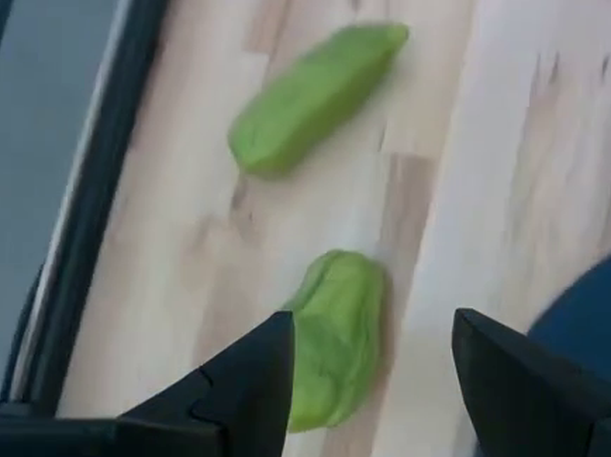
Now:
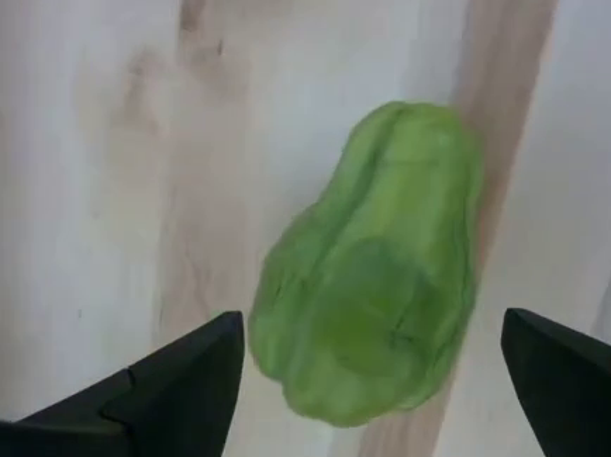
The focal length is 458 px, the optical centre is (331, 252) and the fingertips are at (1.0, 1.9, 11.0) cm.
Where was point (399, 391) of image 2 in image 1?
[324, 406]
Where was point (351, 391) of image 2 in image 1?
[297, 402]
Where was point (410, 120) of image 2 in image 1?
[340, 259]
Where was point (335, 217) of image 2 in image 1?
[298, 305]
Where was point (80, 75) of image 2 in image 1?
[173, 225]
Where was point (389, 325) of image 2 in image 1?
[318, 363]
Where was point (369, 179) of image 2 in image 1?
[316, 287]
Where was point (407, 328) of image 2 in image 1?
[327, 366]
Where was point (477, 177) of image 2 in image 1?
[374, 294]
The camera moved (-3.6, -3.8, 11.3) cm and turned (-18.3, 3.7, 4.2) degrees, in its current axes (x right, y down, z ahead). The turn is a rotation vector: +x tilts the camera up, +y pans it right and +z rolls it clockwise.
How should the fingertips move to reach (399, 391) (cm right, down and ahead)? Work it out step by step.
In image 1: (324, 406)
Lens distortion: small
Corrected for the turn = (324, 406) rotated by (18.3, -3.7, -4.2) degrees = (301, 256)
Parallax in y = 256 - 391 = -135 px
Pixels from centre = 256 - 252 = 4 px
Depth = (focal length * move down - pixels from centre * move ahead) / parallax = (458 * (-3.8) - 4 * 11.3) / (-135) = (-1740.4 - 45.2) / (-135) = -1785.6 / (-135) = 13.2 cm
Right of the camera = (x - centre x) * depth / focal length = (399 - 331) * 13.2 / 458 = 2.0 cm
Down from the camera = (y - centre y) * depth / focal length = (391 - 252) * 13.2 / 458 = 4.0 cm
From the fingertips = (right, down, depth) - fingertips = (2.0, 4.0, 13.2) - (1.0, 1.9, 11.0) = (1.0, 2.1, 2.2) cm
Is that point where the fingertips would close? no
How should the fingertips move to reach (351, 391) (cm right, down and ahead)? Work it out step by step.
In image 1: (297, 402)
Lens distortion: small
Corrected for the turn = (297, 402) rotated by (18.3, -3.7, -4.2) degrees = (275, 254)
Parallax in y = 254 - 391 = -137 px
Pixels from centre = 254 - 252 = 2 px
Depth = (focal length * move down - pixels from centre * move ahead) / parallax = (458 * (-3.8) - 2 * 11.3) / (-137) = (-1740.4 - 22.6) / (-137) = -1763 / (-137) = 12.9 cm
Right of the camera = (x - centre x) * depth / focal length = (351 - 331) * 12.9 / 458 = 0.6 cm
Down from the camera = (y - centre y) * depth / focal length = (391 - 252) * 12.9 / 458 = 3.9 cm
From the fingertips = (right, down, depth) - fingertips = (0.6, 3.9, 12.9) - (1.0, 1.9, 11.0) = (-0.4, 2.0, 1.9) cm
Is that point where the fingertips would close? no
